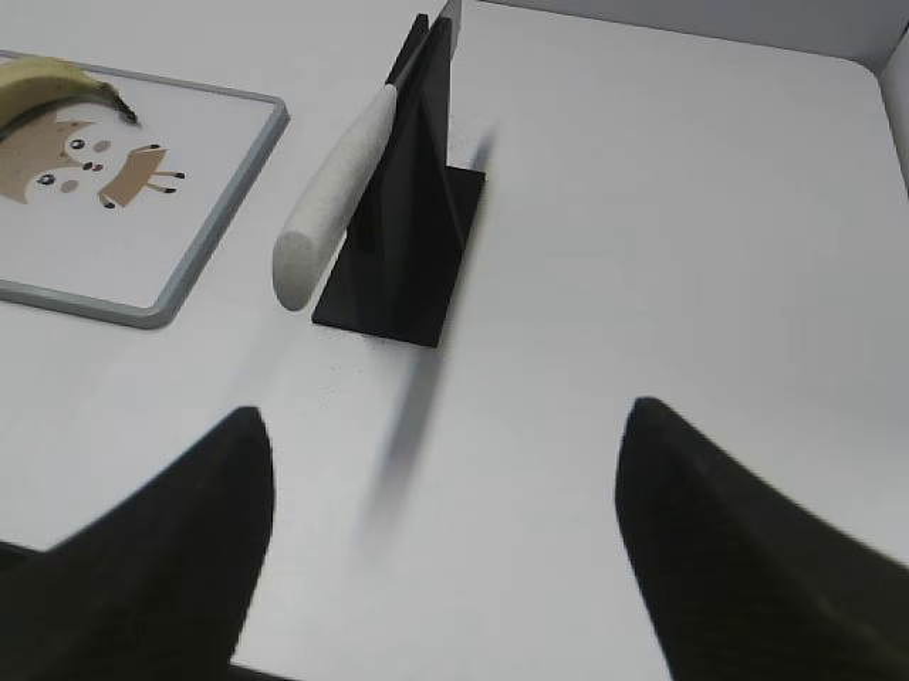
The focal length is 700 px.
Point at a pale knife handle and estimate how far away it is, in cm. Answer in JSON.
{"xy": [317, 223], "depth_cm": 26.8}
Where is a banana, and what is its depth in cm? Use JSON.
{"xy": [33, 81], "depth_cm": 50.1}
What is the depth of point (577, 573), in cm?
33.8
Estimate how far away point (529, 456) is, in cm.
37.4
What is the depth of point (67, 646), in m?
0.062
